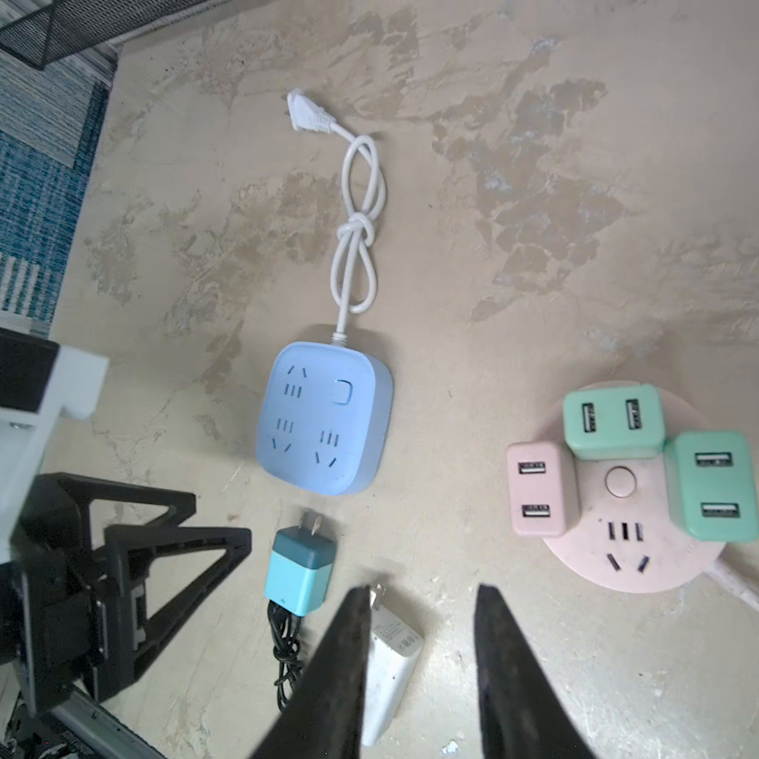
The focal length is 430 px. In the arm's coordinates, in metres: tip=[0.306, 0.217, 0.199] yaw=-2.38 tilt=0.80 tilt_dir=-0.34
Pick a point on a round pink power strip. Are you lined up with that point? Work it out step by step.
Round pink power strip: at (619, 558)
Spot straight below the gripper: (545, 540)
Error right in the image ≈ 0.037 m
Error up in the image ≈ -0.006 m
Image right, in the arm's axes = (cos(yaw), sin(yaw)) = (cos(-2.38), sin(-2.38)) = (-0.724, -0.690)
Image up, in the arm's axes = (-sin(yaw), cos(yaw)) = (0.690, -0.724)
Move = error right * image right + error up * image up = 0.037 * (-0.724, -0.690) + (-0.006) * (0.690, -0.724) = (-0.031, -0.021) m
Target = tip + move = (0.306, 0.217) + (-0.031, -0.021) = (0.275, 0.196) m
Distance to move = sqrt((-0.031)^2 + (-0.021)^2) = 0.037 m
Lined up (within 0.02 m)? 0.037 >= 0.02, so no
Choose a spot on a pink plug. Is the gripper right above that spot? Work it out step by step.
Pink plug: at (537, 489)
Spot straight below the gripper: (545, 540)
Error right in the image ≈ 0.006 m
Error up in the image ≈ 0.026 m
Image right, in the arm's axes = (cos(yaw), sin(yaw)) = (cos(-2.38), sin(-2.38)) = (-0.724, -0.690)
Image up, in the arm's axes = (-sin(yaw), cos(yaw)) = (0.690, -0.724)
Move = error right * image right + error up * image up = 0.006 * (-0.724, -0.690) + 0.026 * (0.690, -0.724) = (0.014, -0.023) m
Target = tip + move = (0.306, 0.217) + (0.014, -0.023) = (0.320, 0.194) m
Distance to move = sqrt(0.014^2 + (-0.023)^2) = 0.027 m
Lined up (within 0.02 m)? 0.027 >= 0.02, so no
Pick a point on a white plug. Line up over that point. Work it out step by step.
White plug: at (393, 663)
Spot straight below the gripper: (545, 540)
Error right in the image ≈ -0.094 m
Error up in the image ≈ -0.071 m
Image right, in the arm's axes = (cos(yaw), sin(yaw)) = (cos(-2.38), sin(-2.38)) = (-0.724, -0.690)
Image up, in the arm's axes = (-sin(yaw), cos(yaw)) = (0.690, -0.724)
Move = error right * image right + error up * image up = -0.094 * (-0.724, -0.690) + (-0.071) * (0.690, -0.724) = (0.019, 0.116) m
Target = tip + move = (0.306, 0.217) + (0.019, 0.116) = (0.325, 0.333) m
Distance to move = sqrt(0.019^2 + 0.116^2) = 0.118 m
Lined up to begin with (within 0.02 m)? 0.118 >= 0.02, so no
